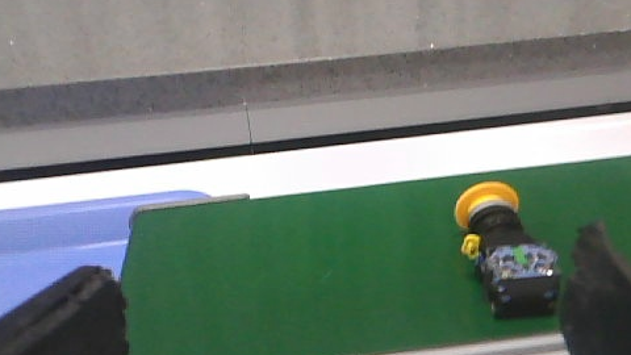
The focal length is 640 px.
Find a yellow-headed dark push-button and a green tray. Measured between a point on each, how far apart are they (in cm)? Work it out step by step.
Yellow-headed dark push-button: at (519, 274), depth ≈ 32.6 cm
Green tray: at (330, 275), depth ≈ 36.8 cm
Difference across the image ≈ 9.7 cm
Depth difference = 36.8 - 32.6 = 4.2 cm
Total distance = sqrt(difference across the image^2 + depth difference^2) = sqrt(9.7^2 + 4.2^2) = 10.6 cm
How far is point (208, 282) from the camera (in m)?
0.368
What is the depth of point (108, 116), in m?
0.576
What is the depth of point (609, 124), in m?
0.644
